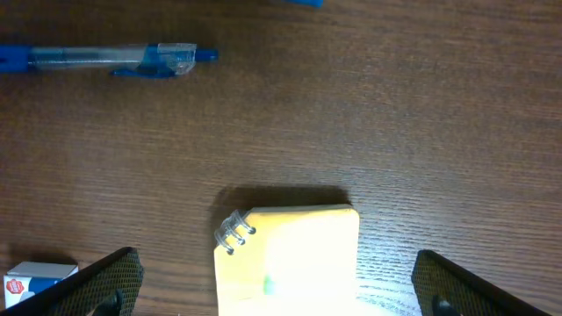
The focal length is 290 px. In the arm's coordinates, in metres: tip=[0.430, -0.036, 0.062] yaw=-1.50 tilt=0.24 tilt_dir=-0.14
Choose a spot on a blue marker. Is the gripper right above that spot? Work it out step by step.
Blue marker: at (153, 61)
Going straight down, the gripper lands at: (272, 194)
Error right in the image ≈ -0.059 m
Error up in the image ≈ 0.072 m
Image right, in the arm's axes = (cos(yaw), sin(yaw)) = (cos(-1.50), sin(-1.50)) = (0.071, -0.997)
Image up, in the arm's axes = (-sin(yaw), cos(yaw)) = (0.997, 0.071)
Move = error right × image right + error up × image up = -0.059 × (0.071, -0.997) + 0.072 × (0.997, 0.071) = (0.068, 0.064) m
New position = tip + move = (0.430, -0.036) + (0.068, 0.064) = (0.498, 0.028) m
Distance to move = √(0.068² + 0.064²) = 0.093 m
Lined up (within 0.02 m)? 0.093 ≥ 0.02, so no
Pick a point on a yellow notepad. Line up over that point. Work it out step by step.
Yellow notepad: at (285, 250)
Going straight down, the gripper lands at: (272, 194)
Error right in the image ≈ 0.006 m
Error up in the image ≈ -0.027 m
Image right, in the arm's axes = (cos(yaw), sin(yaw)) = (cos(-1.50), sin(-1.50)) = (0.071, -0.997)
Image up, in the arm's axes = (-sin(yaw), cos(yaw)) = (0.997, 0.071)
Move = error right × image right + error up × image up = 0.006 × (0.071, -0.997) + (-0.027) × (0.997, 0.071) = (-0.026, -0.008) m
New position = tip + move = (0.430, -0.036) + (-0.026, -0.008) = (0.404, -0.044) m
Distance to move = √((-0.026)² + (-0.008)²) = 0.027 m
Lined up already (within 0.02 m)? 0.027 ≥ 0.02, so no
